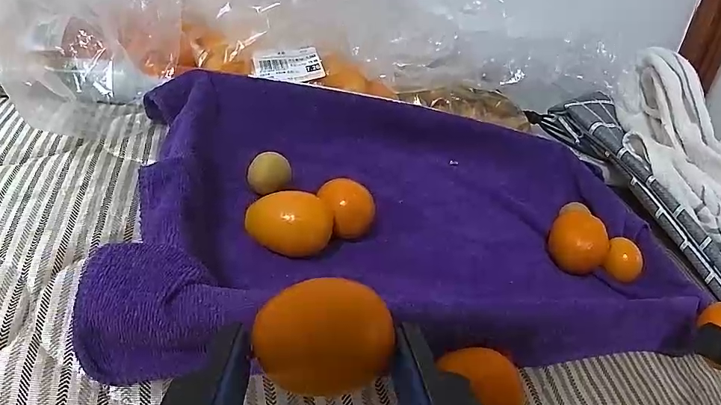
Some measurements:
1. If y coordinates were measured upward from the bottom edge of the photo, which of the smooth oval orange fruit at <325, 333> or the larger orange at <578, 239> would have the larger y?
the larger orange
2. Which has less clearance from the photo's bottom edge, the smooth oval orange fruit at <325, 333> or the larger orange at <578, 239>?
the smooth oval orange fruit
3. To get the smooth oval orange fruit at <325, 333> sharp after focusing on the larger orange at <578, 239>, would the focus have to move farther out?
no
